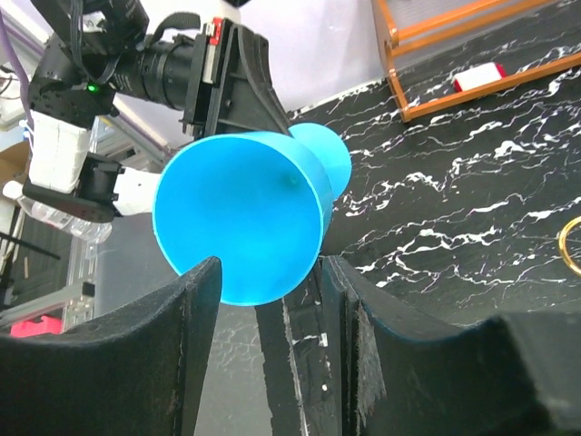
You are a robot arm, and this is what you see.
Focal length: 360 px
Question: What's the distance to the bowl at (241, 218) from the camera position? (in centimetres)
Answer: Around 21.4 cm.

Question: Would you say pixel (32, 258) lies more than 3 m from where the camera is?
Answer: No.

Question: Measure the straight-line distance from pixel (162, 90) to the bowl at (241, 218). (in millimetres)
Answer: Approximately 172 mm.

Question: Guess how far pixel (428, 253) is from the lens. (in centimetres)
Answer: Estimated at 55.9 cm.

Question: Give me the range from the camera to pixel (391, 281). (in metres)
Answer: It's roughly 0.563 m from the lens.

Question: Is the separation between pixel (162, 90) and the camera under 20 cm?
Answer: No.

